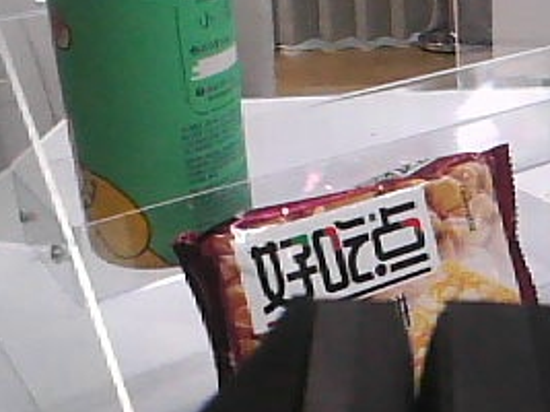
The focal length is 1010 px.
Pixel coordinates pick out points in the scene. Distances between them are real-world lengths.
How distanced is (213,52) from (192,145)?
0.035 metres

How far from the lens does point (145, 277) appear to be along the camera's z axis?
39.6 cm

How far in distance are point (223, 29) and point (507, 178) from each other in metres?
0.131

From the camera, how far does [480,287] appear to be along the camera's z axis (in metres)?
0.398

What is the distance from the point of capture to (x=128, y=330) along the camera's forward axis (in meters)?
0.574

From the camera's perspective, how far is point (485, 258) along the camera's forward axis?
1.310 feet

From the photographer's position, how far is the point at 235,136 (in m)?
0.397

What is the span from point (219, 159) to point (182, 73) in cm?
3.8

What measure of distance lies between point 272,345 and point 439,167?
12.00 inches

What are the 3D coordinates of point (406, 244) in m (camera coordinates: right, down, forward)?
(0.050, 0.015, 0.383)

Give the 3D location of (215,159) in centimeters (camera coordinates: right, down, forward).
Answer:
(-2.2, -1.8, 38.8)

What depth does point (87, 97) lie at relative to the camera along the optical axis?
377 millimetres

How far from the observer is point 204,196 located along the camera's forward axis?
0.387 metres

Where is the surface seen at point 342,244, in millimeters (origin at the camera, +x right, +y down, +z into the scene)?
(25, 14, 371)

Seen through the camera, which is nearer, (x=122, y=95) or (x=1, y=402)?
(x=122, y=95)

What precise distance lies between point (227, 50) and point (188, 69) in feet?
0.065

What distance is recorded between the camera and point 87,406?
505 millimetres

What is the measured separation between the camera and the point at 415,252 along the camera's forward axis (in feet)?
1.261

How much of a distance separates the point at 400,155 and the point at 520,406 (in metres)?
0.330
